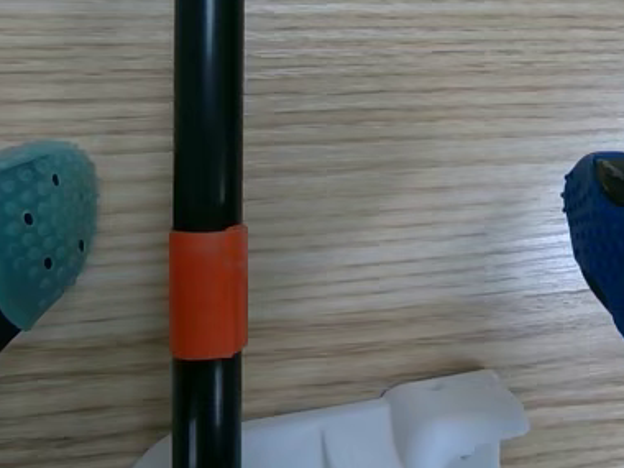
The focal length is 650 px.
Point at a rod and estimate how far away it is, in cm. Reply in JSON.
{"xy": [211, 7], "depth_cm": 10.3}
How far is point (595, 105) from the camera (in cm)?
15.8
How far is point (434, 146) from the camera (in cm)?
14.7
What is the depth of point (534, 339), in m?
0.159
